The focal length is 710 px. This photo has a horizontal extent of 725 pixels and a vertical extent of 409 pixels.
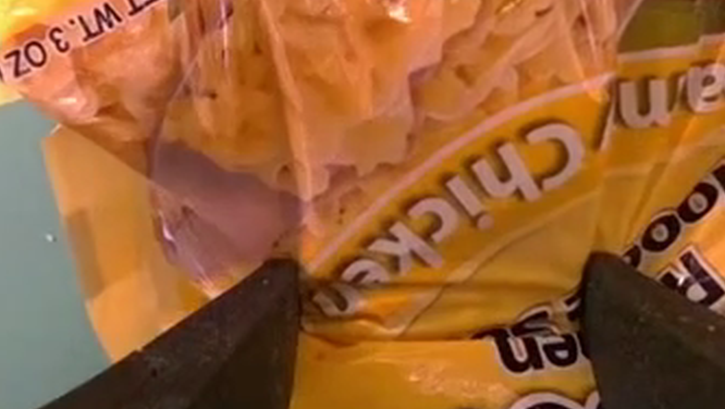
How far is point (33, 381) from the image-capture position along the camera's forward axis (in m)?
0.11

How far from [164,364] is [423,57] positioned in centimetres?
4.6

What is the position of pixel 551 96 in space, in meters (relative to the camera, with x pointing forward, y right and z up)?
(0.087, 0.024, 0.014)

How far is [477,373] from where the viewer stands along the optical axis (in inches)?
3.81

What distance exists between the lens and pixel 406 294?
9.7 cm

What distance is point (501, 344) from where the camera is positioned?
3.86 inches

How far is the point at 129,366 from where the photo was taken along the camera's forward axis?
73 millimetres

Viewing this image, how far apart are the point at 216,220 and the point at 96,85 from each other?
0.076 ft

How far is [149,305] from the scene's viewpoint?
4.24 inches

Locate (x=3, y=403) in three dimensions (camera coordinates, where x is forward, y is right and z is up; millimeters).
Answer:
(114, -57, -31)

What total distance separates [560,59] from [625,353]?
38 mm

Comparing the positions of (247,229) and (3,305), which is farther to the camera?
(3,305)

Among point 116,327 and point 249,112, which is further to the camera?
point 116,327

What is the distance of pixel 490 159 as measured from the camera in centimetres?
9.0

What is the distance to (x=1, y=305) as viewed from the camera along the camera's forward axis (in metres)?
0.12

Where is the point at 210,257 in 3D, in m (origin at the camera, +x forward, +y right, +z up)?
(0.099, -0.021, -0.007)

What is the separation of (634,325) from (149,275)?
0.225 ft

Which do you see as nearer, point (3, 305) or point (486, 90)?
point (486, 90)

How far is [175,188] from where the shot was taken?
0.304 ft

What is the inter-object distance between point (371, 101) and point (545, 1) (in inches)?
0.97

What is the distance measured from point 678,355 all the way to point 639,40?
40mm
